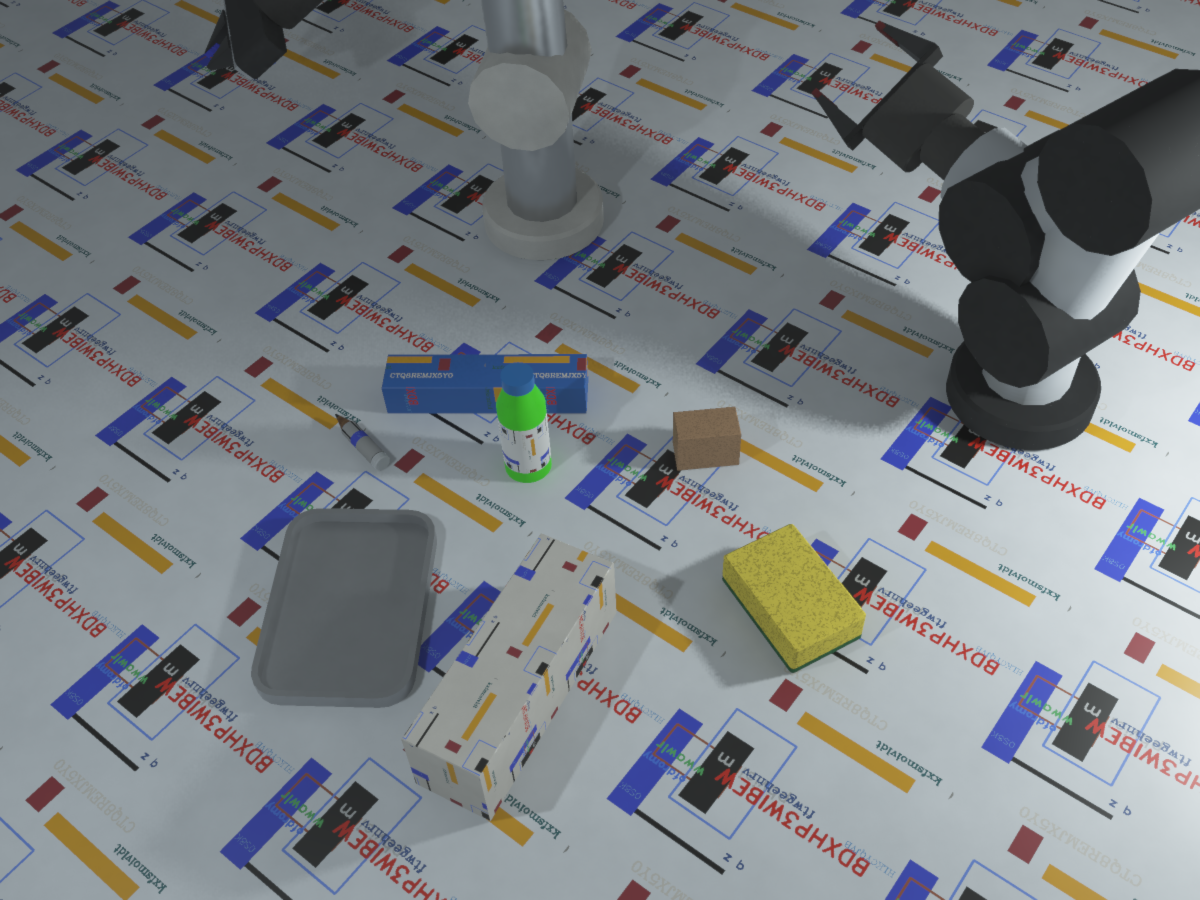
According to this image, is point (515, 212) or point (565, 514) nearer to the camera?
point (565, 514)

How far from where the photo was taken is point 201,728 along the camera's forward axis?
1082mm

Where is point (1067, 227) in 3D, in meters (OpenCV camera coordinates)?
(0.379, -0.180, 1.040)

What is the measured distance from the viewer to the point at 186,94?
167.6 centimetres

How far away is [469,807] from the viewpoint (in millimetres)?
1019

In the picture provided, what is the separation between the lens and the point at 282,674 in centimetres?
110.9

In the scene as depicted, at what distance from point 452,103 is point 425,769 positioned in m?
0.942

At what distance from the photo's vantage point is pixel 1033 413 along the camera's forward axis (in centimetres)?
122.6

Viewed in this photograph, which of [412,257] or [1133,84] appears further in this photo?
[1133,84]

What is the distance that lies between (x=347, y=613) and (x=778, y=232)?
2.166 feet

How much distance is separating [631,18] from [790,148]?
35.2cm

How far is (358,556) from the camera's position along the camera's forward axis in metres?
1.186

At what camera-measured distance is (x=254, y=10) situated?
134.9 cm

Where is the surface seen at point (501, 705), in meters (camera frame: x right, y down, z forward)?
(-0.077, 0.199, 0.997)

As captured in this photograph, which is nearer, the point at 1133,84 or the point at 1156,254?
the point at 1156,254

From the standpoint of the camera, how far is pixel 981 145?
1.150m

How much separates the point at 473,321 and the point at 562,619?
0.450 meters

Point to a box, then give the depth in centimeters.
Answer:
(479, 382), 127.3 centimeters
